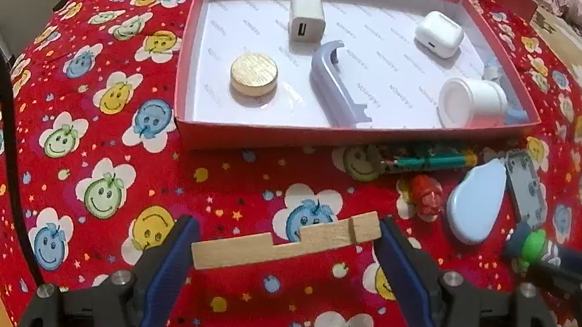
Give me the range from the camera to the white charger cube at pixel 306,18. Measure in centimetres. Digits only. 19.1
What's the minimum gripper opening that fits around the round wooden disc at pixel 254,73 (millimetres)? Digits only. 31
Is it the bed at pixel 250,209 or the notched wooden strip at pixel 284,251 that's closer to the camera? notched wooden strip
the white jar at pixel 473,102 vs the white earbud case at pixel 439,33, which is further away white earbud case
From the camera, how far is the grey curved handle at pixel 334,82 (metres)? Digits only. 0.174
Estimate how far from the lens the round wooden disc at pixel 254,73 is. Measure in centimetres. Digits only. 17.7
